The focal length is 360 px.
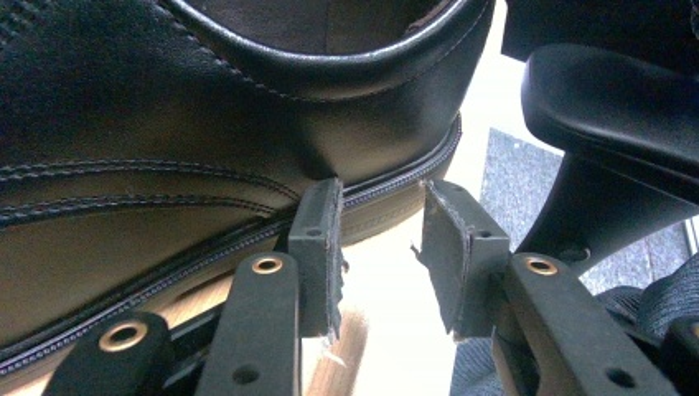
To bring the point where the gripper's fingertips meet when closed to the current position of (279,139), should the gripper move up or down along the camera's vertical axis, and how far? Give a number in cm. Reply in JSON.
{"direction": "up", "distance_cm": 2.3}

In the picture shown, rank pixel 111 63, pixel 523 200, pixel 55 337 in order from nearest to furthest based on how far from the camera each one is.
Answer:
1. pixel 111 63
2. pixel 55 337
3. pixel 523 200

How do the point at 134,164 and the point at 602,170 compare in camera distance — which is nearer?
the point at 134,164

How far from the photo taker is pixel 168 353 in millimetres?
58

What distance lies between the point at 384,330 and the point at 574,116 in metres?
0.159

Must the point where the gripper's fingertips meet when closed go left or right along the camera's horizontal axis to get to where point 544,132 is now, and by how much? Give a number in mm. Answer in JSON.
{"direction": "right", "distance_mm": 101}

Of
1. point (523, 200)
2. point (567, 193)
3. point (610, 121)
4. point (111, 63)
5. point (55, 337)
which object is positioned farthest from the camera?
point (523, 200)

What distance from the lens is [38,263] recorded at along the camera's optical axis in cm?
8.9

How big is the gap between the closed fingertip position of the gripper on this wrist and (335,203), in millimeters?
25

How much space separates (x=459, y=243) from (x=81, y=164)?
0.085m

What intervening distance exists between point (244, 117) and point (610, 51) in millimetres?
262

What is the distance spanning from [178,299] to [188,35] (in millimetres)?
80

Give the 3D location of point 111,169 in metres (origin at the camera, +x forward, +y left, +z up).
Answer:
(0.080, 0.054, 0.007)

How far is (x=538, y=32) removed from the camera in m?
0.257

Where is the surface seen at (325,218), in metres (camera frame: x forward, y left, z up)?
(0.082, 0.006, -0.005)

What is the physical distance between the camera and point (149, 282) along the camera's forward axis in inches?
3.83

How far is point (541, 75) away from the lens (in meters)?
0.214

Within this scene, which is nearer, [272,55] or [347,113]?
[272,55]

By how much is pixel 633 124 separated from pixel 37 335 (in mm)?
272

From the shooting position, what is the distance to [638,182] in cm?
22.4

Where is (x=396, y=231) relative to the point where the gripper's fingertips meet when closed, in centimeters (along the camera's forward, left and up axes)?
(3.8, -1.0, -0.7)

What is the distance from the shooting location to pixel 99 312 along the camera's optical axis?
0.094 meters

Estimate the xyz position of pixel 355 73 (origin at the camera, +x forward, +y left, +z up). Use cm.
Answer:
(7.9, -0.1, 2.8)

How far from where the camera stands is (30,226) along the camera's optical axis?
81 mm

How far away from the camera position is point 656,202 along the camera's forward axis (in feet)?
0.755

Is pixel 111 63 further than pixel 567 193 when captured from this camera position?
No
